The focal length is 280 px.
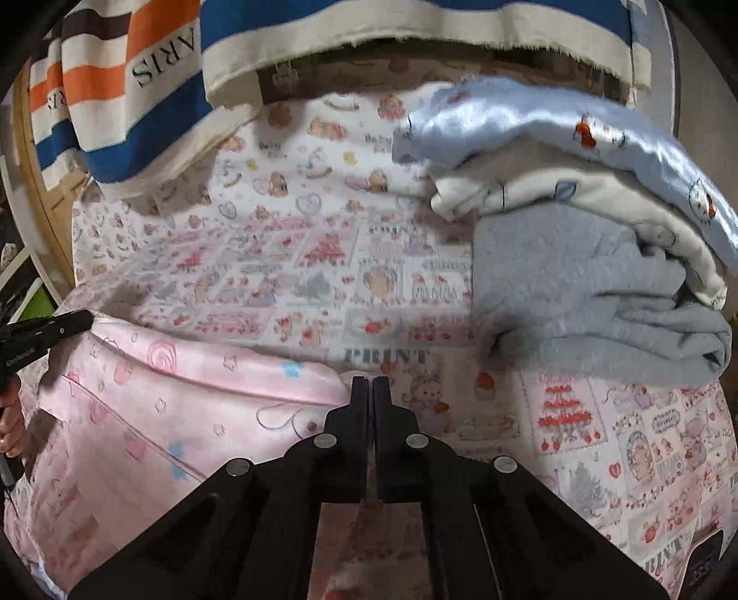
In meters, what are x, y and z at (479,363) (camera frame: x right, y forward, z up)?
(0.068, 0.164, -0.032)

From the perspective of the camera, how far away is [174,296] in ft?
0.797

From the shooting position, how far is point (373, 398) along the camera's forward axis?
10.8cm

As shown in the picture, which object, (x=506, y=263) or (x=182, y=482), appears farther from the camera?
(x=506, y=263)

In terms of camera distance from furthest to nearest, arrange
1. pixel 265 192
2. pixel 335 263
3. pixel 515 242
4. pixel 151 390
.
pixel 265 192 > pixel 335 263 > pixel 515 242 > pixel 151 390

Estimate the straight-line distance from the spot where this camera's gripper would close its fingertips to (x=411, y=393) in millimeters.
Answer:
36

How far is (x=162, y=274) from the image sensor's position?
0.279m

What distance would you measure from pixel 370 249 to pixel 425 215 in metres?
0.093

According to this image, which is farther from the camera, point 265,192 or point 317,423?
point 265,192

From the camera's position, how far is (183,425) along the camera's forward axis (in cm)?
12.0

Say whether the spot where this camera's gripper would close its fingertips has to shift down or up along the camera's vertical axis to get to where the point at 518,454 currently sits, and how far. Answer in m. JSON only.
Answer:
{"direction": "down", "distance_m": 0.038}

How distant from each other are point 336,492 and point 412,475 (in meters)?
0.021

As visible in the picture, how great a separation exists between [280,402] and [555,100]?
0.214m

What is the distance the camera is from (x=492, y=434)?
0.131 metres

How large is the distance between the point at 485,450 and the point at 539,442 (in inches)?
1.28

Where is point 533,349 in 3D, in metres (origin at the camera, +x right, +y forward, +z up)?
(0.093, 0.140, -0.022)

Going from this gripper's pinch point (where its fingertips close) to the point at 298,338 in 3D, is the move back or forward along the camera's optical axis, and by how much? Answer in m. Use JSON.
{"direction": "forward", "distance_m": 0.063}

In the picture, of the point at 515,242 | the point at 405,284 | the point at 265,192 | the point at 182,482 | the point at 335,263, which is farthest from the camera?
the point at 265,192

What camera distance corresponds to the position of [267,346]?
0.618 feet

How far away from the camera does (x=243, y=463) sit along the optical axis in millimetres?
65

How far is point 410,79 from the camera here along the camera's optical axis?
0.978 ft

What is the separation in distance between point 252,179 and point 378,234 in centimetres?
19.6

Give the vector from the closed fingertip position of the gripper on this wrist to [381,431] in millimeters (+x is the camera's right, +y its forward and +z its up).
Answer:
(3, -43, -2)

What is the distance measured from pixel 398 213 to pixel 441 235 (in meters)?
0.069

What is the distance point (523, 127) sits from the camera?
10.5 cm

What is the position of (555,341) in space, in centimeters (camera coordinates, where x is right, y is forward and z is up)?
(10.7, 13.8, -1.8)

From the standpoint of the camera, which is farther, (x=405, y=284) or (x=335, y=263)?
(x=335, y=263)
